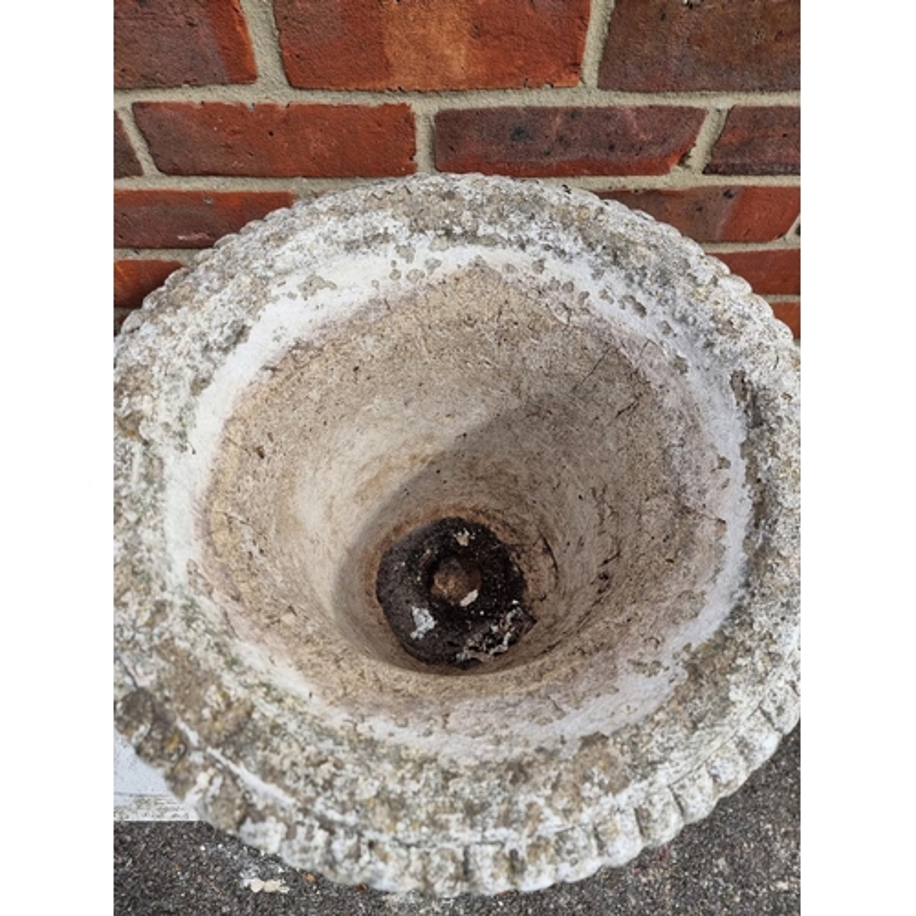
* **the dried soil inside urn at (453, 594) distance from lens:** 96.1 centimetres
* **Euclidean distance the dried soil inside urn at (453, 594) to the brick at (281, 140):** 39.3 centimetres
* **foreground pick, the spot at pixel (590, 50) vs the spot at pixel (405, 783):** the spot at pixel (405, 783)
* **estimated 3D distance, the spot at pixel (182, 499) to the spot at pixel (590, 50):** 42.6 centimetres
* **closest to lens, the spot at pixel (182, 499) or the brick at (281, 140):** the spot at pixel (182, 499)
* **depth to the spot at pixel (176, 577):** 64.4 centimetres
